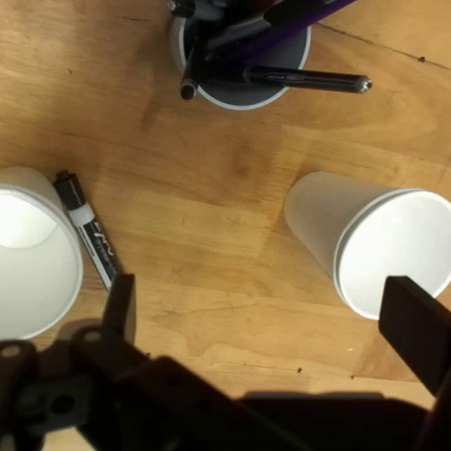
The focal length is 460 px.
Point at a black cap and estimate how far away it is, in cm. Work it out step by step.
Location: (67, 185)
Edge pixels: (60, 172), (77, 208)
Size in the image = sqrt((77 - 60)**2 + (208 - 172)**2) = 40 px
True size ~ 2.9 cm
Distance = focal length * true size / size in the image = 460 * 2.9 / 40 = 33.4 cm
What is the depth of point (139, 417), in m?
0.091
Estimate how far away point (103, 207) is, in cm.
36.4
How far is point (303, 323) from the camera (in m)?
0.447
